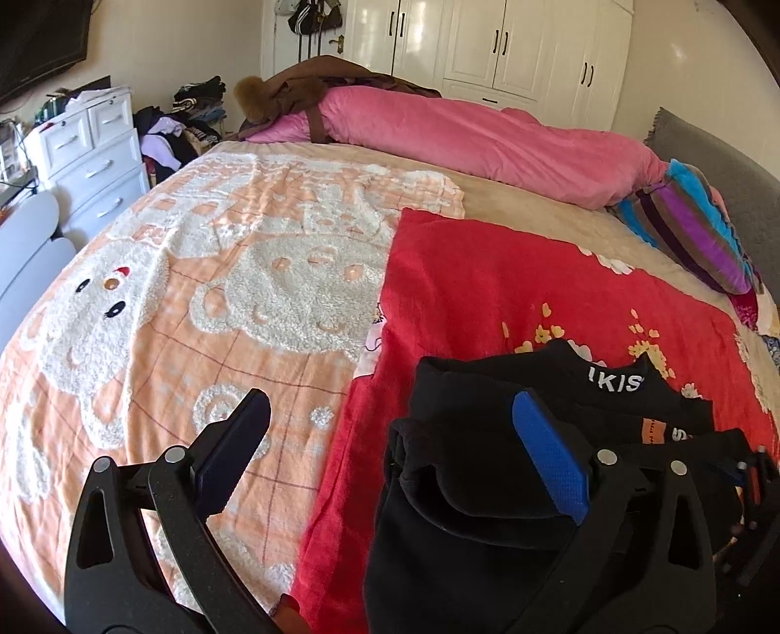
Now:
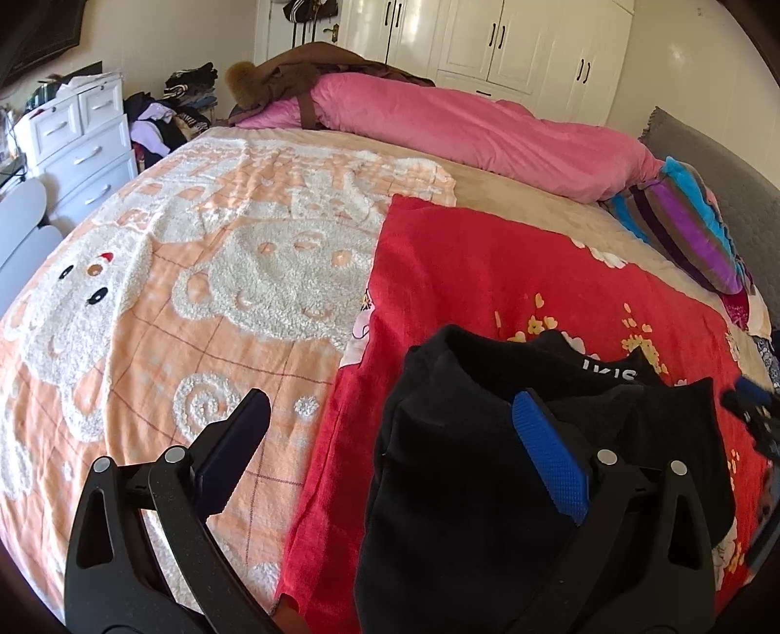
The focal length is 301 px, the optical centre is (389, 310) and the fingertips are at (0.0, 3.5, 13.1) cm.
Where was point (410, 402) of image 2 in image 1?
[420, 411]
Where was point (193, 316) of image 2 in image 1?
[211, 330]
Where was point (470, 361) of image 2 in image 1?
[477, 372]
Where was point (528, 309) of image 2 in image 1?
[535, 319]
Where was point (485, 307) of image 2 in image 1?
[493, 318]
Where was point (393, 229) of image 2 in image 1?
[403, 244]
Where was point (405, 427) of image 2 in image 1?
[412, 435]
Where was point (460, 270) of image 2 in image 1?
[469, 282]
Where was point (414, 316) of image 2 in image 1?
[424, 328]
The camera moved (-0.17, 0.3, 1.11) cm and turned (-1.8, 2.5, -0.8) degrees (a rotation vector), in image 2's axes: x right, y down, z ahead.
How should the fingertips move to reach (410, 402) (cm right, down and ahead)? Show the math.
In image 1: (420, 411)
Lens distortion: small
Corrected for the turn = (420, 411) rotated by (1.8, -2.5, 0.8) degrees = (405, 401)
Shift in x = 405 − 410 = -5 px, too small to triangulate
Depth ≈ 16.5 cm
Right of the camera ≈ 1.2 cm
Down from the camera ≈ 5.2 cm
From the fingertips = (right, down, depth) − fingertips = (1.2, 5.2, 16.5) − (0.0, 3.5, 13.1) = (1.2, 1.7, 3.4) cm
Would closing now pinch that exact spot? no
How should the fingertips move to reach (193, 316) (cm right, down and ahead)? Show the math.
In image 1: (211, 330)
Lens distortion: too large to triangulate
Depth ≈ 23.7 cm
Right of the camera ≈ -18.2 cm
Down from the camera ≈ 0.6 cm
From the fingertips = (right, down, depth) − fingertips = (-18.2, 0.6, 23.7) − (0.0, 3.5, 13.1) = (-18.2, -2.9, 10.6) cm
Would closing now pinch that exact spot? no
